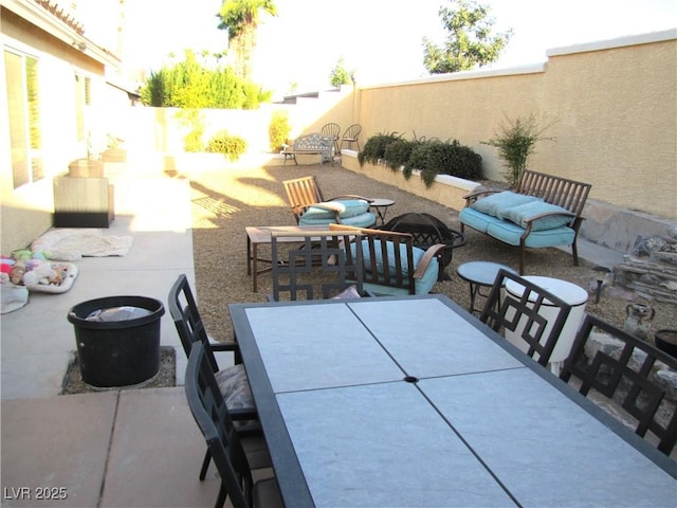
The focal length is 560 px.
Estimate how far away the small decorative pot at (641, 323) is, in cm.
402.3
